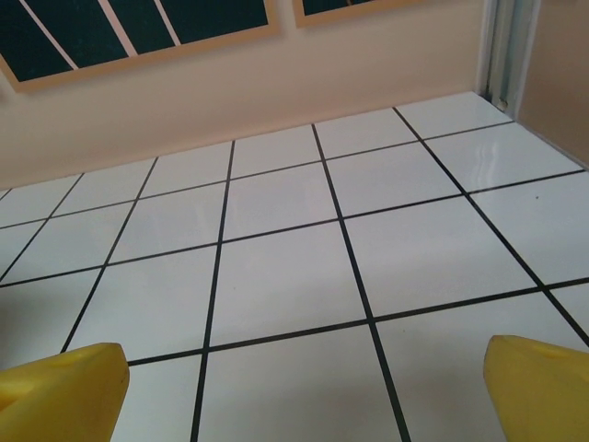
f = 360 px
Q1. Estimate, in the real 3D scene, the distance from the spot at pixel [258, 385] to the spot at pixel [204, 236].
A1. 14.9 centimeters

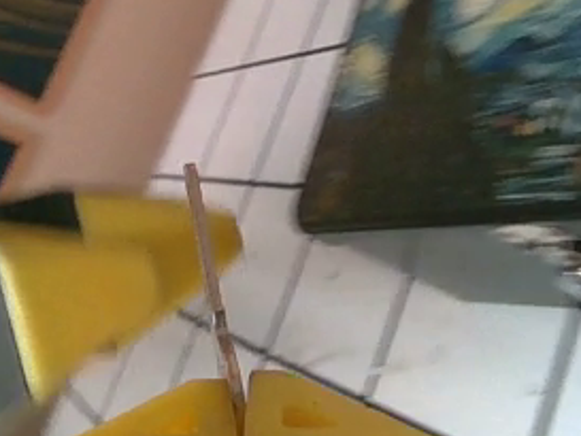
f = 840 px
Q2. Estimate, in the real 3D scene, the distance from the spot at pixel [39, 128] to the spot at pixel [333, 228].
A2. 54.1 centimeters

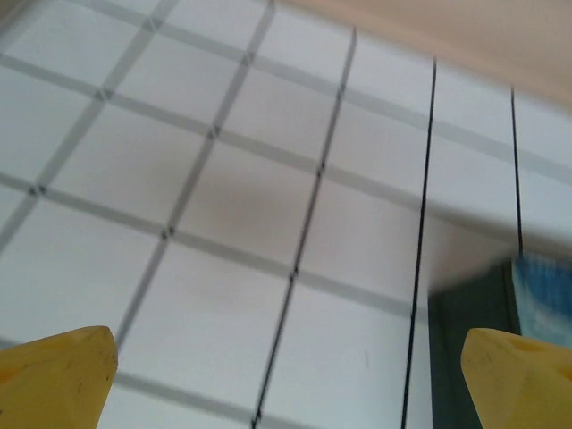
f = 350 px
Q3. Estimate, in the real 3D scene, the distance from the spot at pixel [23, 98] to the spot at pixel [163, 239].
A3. 17.1 centimeters

